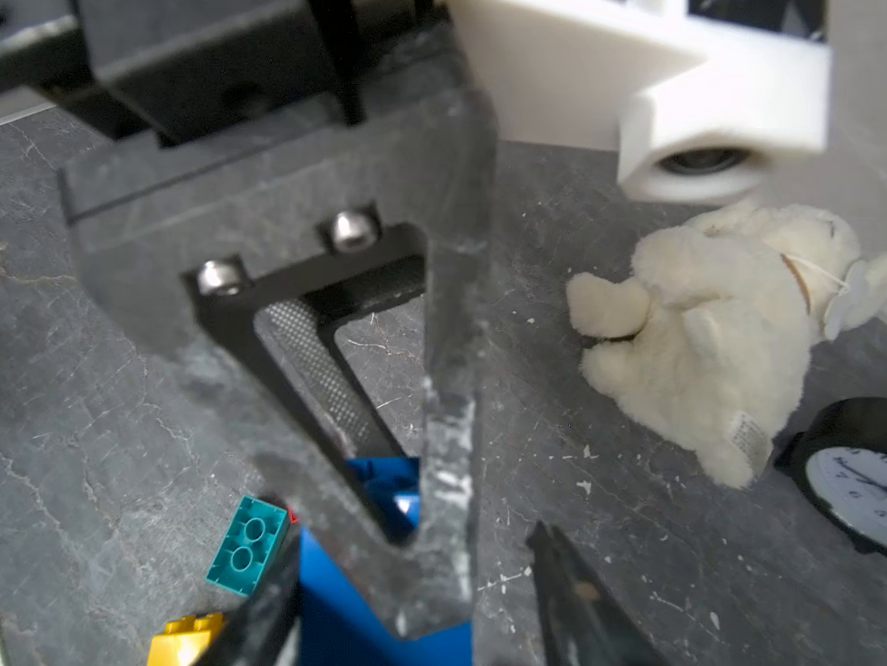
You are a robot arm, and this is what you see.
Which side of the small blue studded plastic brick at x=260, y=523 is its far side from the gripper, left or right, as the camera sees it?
left
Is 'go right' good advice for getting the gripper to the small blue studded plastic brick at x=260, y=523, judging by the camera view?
no
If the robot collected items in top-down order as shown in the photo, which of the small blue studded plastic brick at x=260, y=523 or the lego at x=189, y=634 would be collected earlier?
the small blue studded plastic brick
